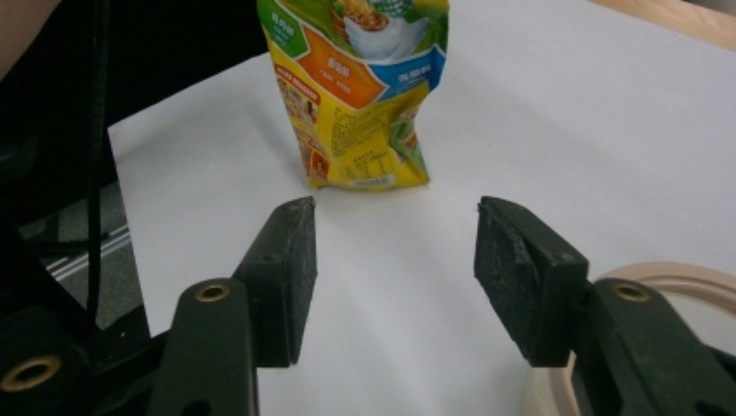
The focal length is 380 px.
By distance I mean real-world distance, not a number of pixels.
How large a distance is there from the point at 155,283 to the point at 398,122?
21.6 centimetres

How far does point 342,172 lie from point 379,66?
0.090 meters

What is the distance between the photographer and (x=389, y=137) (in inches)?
9.98

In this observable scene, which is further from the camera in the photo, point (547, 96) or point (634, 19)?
point (634, 19)

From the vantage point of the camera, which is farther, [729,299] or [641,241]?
[641,241]

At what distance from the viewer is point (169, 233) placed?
0.310 m

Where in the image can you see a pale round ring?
[669, 286]

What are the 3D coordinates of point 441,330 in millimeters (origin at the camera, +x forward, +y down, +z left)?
(223, 73, -44)

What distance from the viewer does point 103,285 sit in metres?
1.098

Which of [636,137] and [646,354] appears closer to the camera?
[646,354]

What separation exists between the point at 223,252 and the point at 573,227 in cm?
25.0

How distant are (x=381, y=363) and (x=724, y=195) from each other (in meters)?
0.242

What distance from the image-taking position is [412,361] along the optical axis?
0.217 m

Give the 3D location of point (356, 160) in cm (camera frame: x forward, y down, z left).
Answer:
(25.1, -3.1, 0.7)

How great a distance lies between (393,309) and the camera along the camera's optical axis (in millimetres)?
237

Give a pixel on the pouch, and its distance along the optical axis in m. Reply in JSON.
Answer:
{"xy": [361, 96], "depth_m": 0.202}

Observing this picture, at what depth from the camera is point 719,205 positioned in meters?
0.236

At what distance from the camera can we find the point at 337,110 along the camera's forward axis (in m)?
0.217

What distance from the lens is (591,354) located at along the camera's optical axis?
0.066m
